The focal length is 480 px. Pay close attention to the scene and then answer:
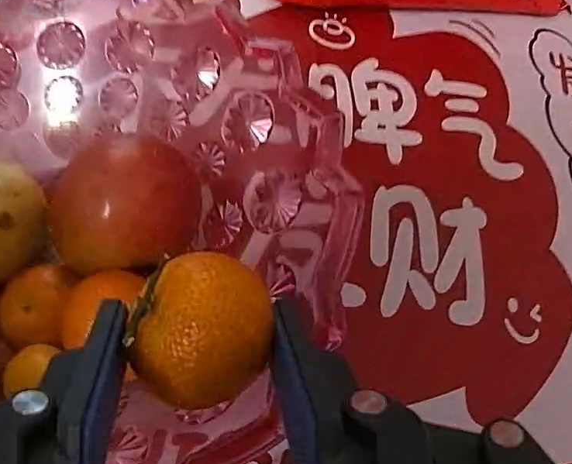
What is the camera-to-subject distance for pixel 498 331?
0.762ft

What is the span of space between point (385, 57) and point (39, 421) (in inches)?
11.94

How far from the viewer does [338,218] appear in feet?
0.57

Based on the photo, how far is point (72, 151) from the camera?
0.25m

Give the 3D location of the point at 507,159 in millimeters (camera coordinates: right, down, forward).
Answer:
(145, -43, 280)

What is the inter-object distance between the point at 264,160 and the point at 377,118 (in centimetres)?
10.4

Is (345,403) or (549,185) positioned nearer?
(345,403)

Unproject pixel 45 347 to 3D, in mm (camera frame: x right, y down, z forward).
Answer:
(-88, 46, 158)

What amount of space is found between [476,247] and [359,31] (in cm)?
17.2

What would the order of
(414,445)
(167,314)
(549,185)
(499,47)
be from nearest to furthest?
(414,445) → (167,314) → (549,185) → (499,47)

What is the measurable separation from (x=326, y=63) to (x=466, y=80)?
0.10 metres

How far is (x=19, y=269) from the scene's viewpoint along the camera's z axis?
0.18 m

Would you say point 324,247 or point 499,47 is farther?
point 499,47

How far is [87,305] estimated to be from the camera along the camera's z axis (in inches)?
6.41

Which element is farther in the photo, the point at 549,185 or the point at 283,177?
the point at 549,185

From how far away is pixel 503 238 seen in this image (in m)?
0.26

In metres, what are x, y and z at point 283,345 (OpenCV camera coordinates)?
(0.000, 0.026, 0.106)

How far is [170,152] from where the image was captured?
0.613 ft

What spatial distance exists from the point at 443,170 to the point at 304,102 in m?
0.12

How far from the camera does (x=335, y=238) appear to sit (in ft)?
0.56

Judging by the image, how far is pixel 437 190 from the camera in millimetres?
265

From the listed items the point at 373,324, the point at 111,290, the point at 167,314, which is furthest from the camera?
the point at 373,324
